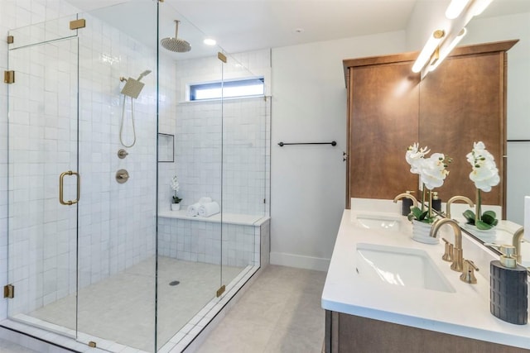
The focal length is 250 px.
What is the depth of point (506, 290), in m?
0.648
